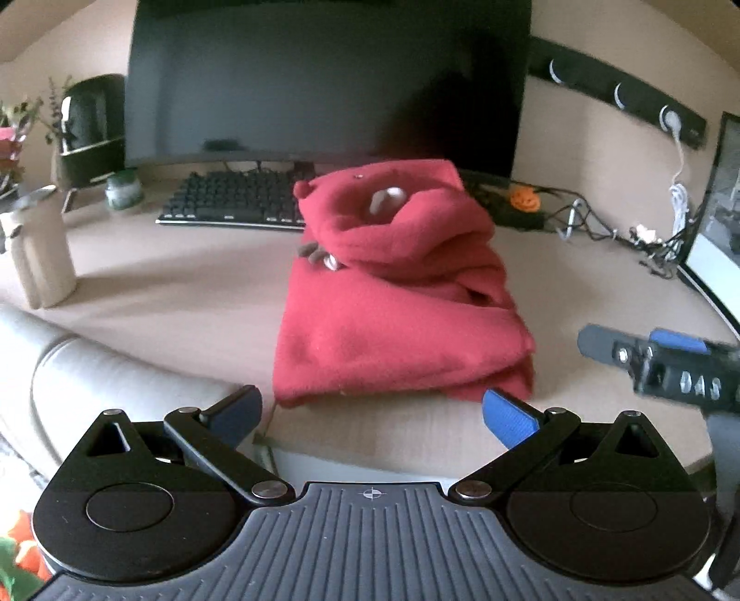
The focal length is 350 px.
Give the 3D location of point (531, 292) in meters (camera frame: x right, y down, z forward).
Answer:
(0.205, -0.007, 0.415)

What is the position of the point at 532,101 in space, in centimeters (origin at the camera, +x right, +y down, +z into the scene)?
(29.8, -37.0, 51.7)

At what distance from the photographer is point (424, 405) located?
25.8 centimetres

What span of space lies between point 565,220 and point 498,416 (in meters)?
0.630

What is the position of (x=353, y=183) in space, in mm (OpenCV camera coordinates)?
(-18, -104, 301)

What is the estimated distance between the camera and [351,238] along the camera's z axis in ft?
0.799

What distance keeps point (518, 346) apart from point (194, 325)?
11.24 inches

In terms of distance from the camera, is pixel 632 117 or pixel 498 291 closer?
pixel 498 291

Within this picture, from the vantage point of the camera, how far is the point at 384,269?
26.0 cm

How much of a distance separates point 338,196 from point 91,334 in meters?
0.291

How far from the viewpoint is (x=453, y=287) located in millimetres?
289

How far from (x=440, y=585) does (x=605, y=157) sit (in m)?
0.764

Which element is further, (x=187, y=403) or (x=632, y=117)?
(x=632, y=117)

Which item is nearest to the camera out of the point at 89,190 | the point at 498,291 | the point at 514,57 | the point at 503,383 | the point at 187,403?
the point at 187,403

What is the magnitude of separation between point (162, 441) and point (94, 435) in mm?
21

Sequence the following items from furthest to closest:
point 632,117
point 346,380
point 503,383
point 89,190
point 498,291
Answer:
1. point 89,190
2. point 632,117
3. point 498,291
4. point 503,383
5. point 346,380

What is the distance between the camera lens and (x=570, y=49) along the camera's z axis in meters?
0.426

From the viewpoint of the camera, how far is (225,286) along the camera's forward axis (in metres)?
0.360

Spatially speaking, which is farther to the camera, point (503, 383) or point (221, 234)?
point (221, 234)

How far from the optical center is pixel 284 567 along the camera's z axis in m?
0.038

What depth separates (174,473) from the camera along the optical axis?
0.056 m

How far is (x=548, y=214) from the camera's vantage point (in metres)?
0.613

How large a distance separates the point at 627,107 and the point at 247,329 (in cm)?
74.7
